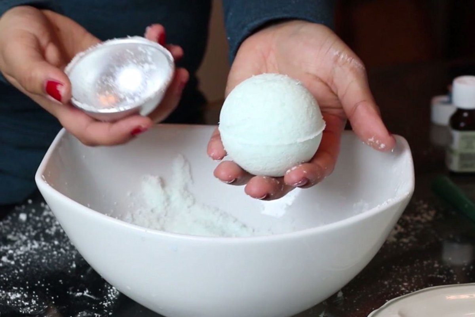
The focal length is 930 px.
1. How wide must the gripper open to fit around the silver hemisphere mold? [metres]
0.071 m
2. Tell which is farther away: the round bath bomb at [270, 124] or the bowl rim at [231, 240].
The round bath bomb
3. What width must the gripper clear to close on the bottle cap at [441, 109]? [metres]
0.027 m
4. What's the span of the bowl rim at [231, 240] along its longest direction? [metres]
0.204 m
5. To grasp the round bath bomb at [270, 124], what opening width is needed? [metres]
0.065 m
